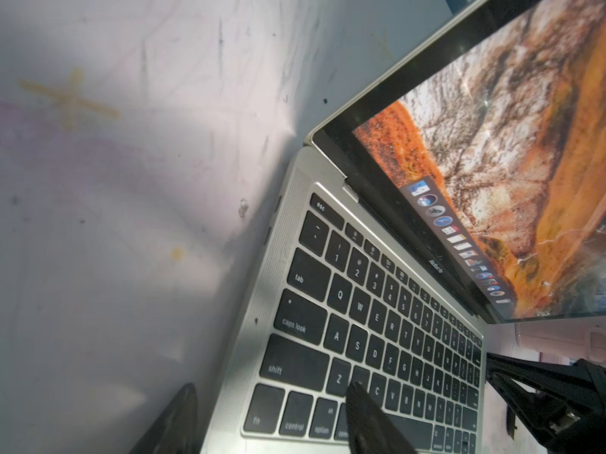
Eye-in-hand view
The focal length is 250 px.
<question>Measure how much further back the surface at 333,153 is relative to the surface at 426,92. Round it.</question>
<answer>1 inch</answer>
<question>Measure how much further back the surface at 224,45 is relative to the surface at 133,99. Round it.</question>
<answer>1 inch</answer>
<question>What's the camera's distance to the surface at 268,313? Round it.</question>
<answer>4 inches</answer>
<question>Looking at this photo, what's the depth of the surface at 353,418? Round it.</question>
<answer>3 inches</answer>
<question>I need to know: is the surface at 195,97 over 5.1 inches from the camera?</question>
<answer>No</answer>
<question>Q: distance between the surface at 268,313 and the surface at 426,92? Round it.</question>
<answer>4 inches</answer>
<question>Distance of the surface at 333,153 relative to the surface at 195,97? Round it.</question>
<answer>3 inches</answer>
